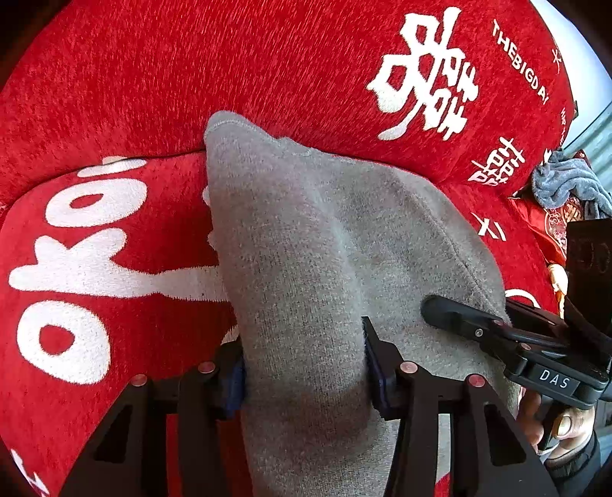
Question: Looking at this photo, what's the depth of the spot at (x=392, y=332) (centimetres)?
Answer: 12.7

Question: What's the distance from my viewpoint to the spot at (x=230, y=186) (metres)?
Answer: 0.120

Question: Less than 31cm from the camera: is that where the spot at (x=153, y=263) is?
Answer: yes

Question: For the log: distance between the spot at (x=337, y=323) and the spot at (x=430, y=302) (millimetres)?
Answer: 73

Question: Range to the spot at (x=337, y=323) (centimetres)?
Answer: 9.8

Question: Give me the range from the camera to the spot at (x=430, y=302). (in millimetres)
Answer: 133

